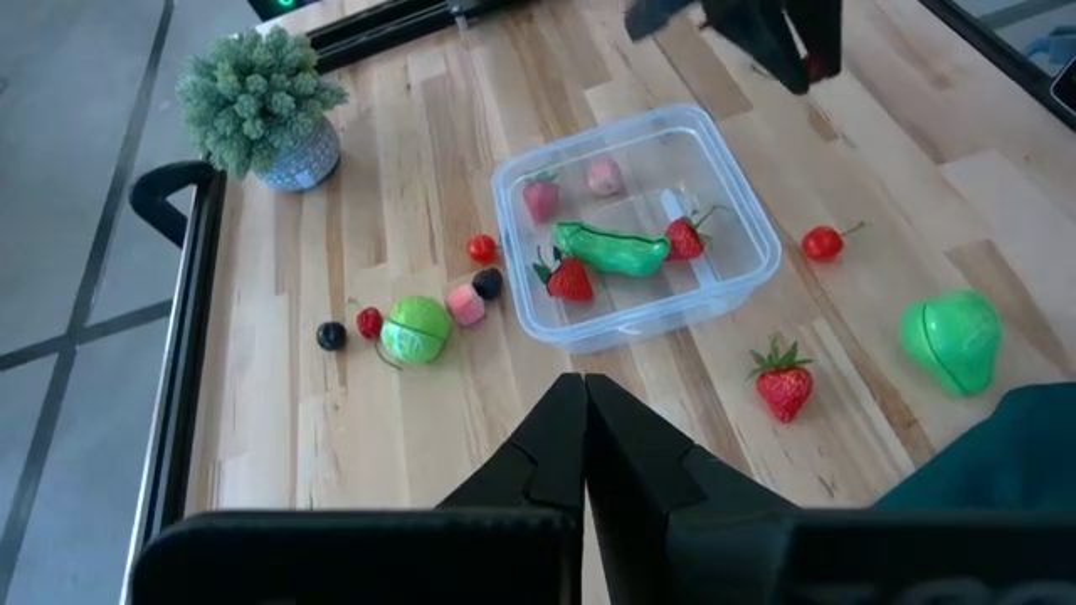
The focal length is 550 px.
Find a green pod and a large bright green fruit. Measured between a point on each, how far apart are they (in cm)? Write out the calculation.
Green pod: pixel (617, 252), depth ~ 40.8 cm
Large bright green fruit: pixel (416, 326), depth ~ 40.5 cm
Gap across the image ~ 16.0 cm
Depth gap = 40.8 - 40.5 = 0.3 cm
Total distance = sqrt(gap across the image**2 + depth gap**2) = sqrt(16.0**2 + 0.3**2) = 16.0 cm
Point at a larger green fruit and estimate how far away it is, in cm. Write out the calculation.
Pixel: (950, 326)
Opposite edges: (951, 293), (951, 394)
Size in pixels = 394 - 293 = 101 px
Real size ~ 5.9 cm
Distance = focal length * real size / size in pixels = 550 * 5.9 / 101 = 32.1 cm
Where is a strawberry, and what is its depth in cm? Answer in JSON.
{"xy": [782, 378], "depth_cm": 32.8}
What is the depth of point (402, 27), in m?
0.67
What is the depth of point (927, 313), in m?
0.31
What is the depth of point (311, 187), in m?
0.57
